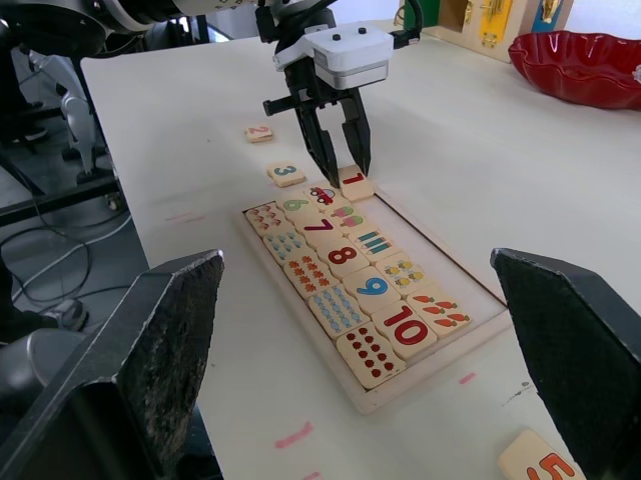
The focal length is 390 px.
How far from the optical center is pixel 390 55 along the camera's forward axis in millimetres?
261

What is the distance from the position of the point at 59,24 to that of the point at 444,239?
335 mm

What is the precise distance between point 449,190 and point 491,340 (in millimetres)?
159

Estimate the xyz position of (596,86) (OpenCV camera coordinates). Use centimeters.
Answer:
(33.5, -18.5, 46.5)

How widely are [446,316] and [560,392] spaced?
0.17m

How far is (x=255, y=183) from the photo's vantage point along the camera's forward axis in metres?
0.36

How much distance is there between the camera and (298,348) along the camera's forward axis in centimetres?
22.8

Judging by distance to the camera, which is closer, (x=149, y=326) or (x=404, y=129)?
(x=149, y=326)

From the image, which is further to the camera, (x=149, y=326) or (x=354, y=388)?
(x=354, y=388)

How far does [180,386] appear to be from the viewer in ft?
0.24

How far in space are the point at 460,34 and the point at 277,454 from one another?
0.76 metres

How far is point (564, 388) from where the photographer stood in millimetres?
74

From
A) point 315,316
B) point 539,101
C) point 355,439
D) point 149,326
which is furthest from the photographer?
point 539,101

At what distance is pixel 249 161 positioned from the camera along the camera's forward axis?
398mm

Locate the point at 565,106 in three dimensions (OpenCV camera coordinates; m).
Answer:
(0.320, -0.173, 0.502)

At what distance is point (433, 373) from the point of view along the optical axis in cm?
21.5

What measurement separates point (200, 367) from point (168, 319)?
21 millimetres

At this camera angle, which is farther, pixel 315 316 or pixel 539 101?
pixel 539 101

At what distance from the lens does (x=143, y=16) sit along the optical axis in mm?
305

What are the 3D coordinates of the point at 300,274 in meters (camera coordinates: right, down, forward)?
(-0.013, 0.025, 0.268)

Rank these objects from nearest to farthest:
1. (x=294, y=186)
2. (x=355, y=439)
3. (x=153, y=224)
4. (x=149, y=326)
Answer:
(x=149, y=326) < (x=355, y=439) < (x=153, y=224) < (x=294, y=186)

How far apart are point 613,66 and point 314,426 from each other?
679 mm

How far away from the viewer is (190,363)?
7.9 centimetres
